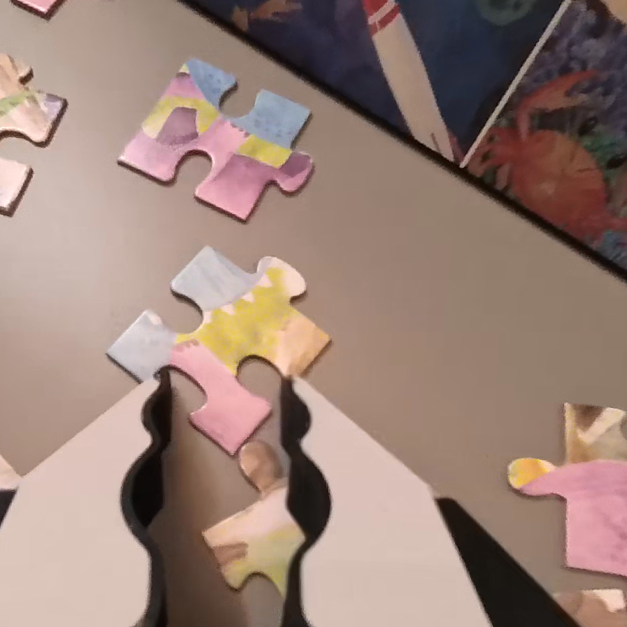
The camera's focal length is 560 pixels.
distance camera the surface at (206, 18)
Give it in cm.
The surface at (206, 18) sits about 21.3 cm away.

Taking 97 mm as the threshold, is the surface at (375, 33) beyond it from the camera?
Yes.

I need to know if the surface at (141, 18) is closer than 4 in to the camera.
No.

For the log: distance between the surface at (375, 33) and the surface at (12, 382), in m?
Best guess: 0.146 m.

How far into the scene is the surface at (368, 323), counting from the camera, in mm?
The camera is 170 mm from the surface at (368, 323).

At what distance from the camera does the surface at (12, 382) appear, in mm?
143 mm.

